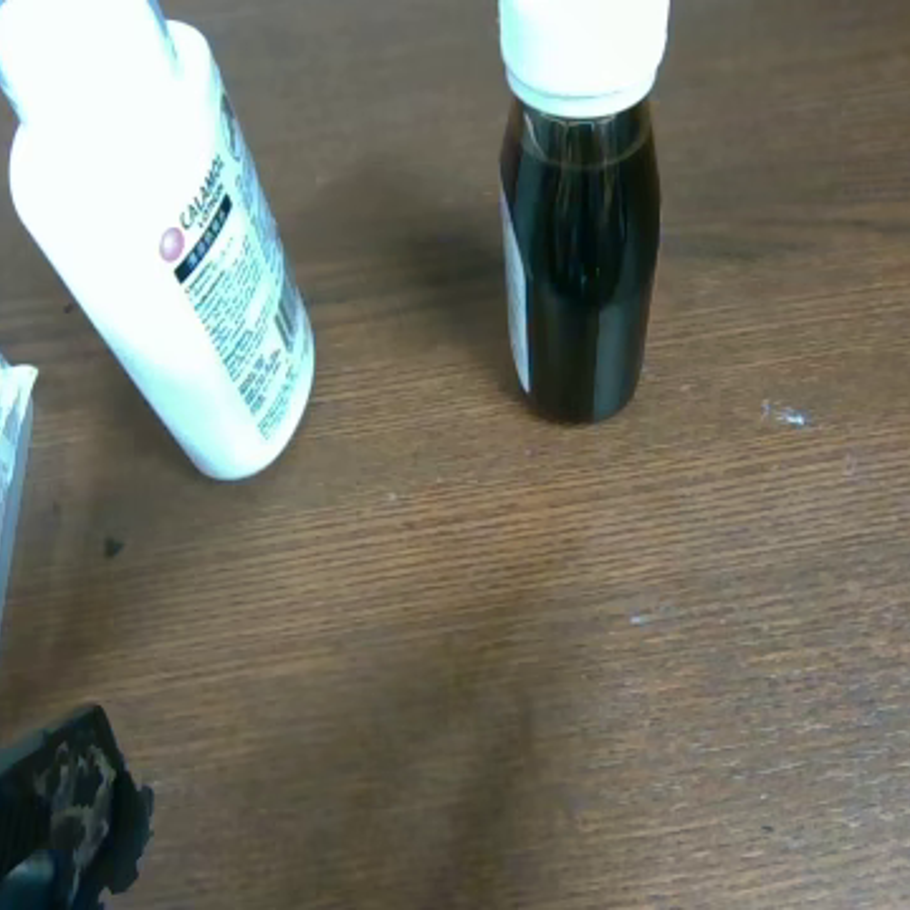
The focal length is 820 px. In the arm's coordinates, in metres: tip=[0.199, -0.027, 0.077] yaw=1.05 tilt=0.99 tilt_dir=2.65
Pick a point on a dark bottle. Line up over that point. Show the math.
Dark bottle: at (582, 46)
Going straight down, the gripper lands at: (527, 849)
Gap right in the image ≈ 0.012 m
Gap up in the image ≈ 0.113 m
Image right, in the arm's axes = (cos(yaw), sin(yaw)) = (cos(1.05), sin(1.05)) = (0.498, 0.867)
Image up, in the arm's axes = (-sin(yaw), cos(yaw)) = (-0.867, 0.498)
Move = gap right × image right + gap up × image up = 0.012 × (0.498, 0.867) + 0.113 × (-0.867, 0.498) = (-0.092, 0.067) m
Target = tip + move = (0.199, -0.027) + (-0.092, 0.067) = (0.107, 0.040) m
Length of the move = √((-0.092)² + 0.067²) = 0.114 m
Lined up already (within 0.02 m)? 0.114 ≥ 0.02, so no
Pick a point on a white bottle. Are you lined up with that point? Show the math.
White bottle: at (140, 200)
Going straight down, the gripper lands at: (527, 849)
Gap right in the image ≈ -0.068 m
Gap up in the image ≈ 0.095 m
Image right, in the arm's axes = (cos(yaw), sin(yaw)) = (cos(1.05), sin(1.05)) = (0.498, 0.867)
Image up, in the arm's axes = (-sin(yaw), cos(yaw)) = (-0.867, 0.498)
Move = gap right × image right + gap up × image up = -0.068 × (0.498, 0.867) + 0.095 × (-0.867, 0.498) = (-0.116, -0.012) m
Target = tip + move = (0.199, -0.027) + (-0.116, -0.012) = (0.083, -0.039) m
Length of the move = √((-0.116)² + (-0.012)²) = 0.117 m
Lined up (within 0.02 m)? 0.117 ≥ 0.02, so no
